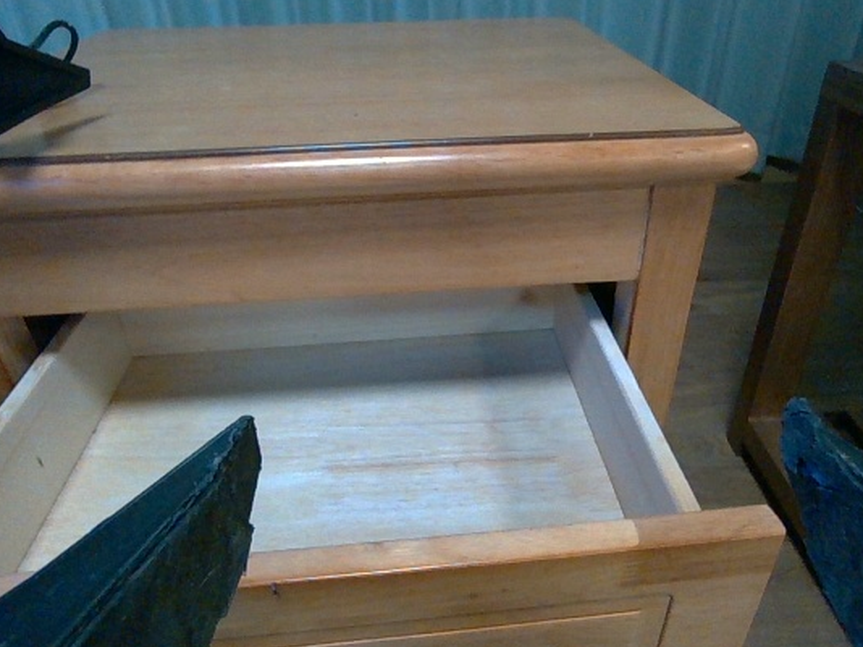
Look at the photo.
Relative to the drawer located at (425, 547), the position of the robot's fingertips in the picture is higher.
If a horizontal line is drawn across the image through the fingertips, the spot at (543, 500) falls below it.
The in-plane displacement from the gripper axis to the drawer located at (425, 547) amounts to 2.0 cm to the left and 13.1 cm down.
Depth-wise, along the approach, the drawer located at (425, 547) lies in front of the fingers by 8.1 cm.
